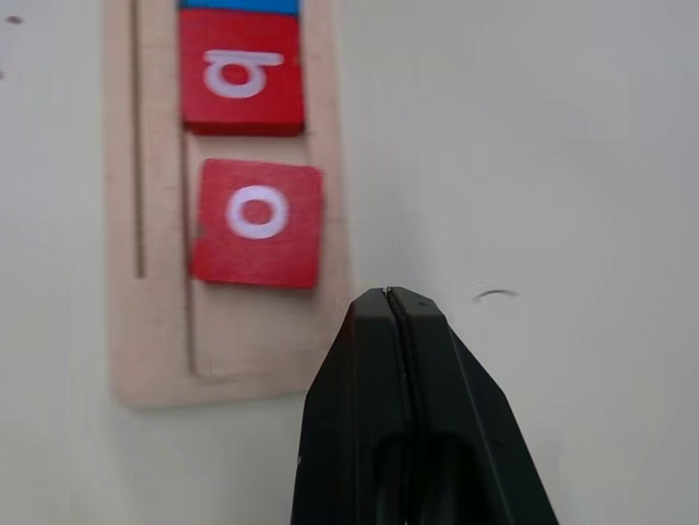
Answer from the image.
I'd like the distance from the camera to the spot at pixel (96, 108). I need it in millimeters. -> ~119 millimeters
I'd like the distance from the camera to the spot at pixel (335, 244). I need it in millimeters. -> ~125 millimeters
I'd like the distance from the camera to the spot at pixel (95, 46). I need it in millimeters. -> ~120 millimeters
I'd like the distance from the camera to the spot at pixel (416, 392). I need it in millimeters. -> ~62 millimeters
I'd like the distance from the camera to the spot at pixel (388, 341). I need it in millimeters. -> ~71 millimeters
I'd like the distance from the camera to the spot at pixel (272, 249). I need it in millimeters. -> ~113 millimeters
